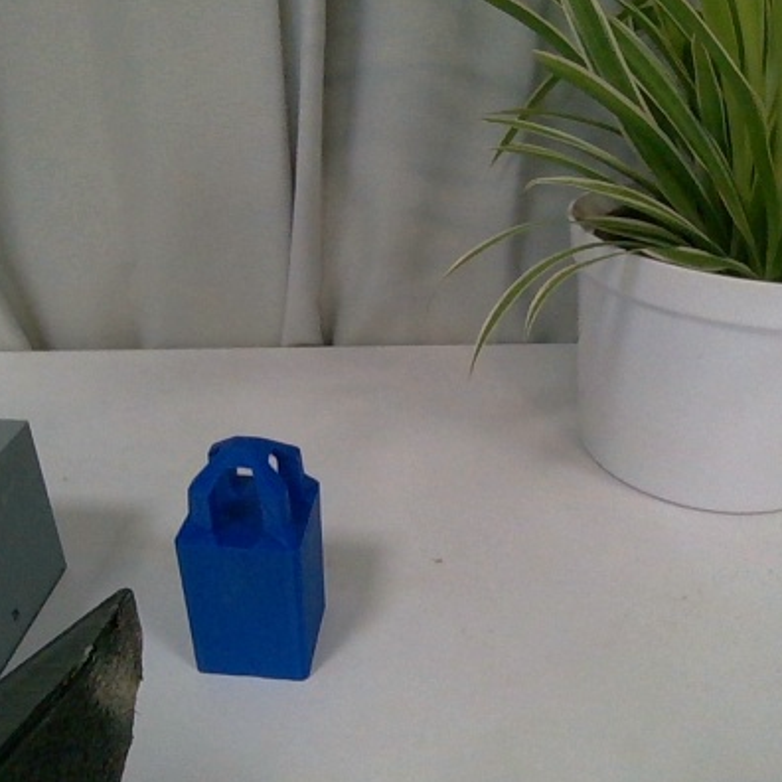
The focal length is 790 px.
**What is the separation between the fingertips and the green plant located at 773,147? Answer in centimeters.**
33.8 centimeters.

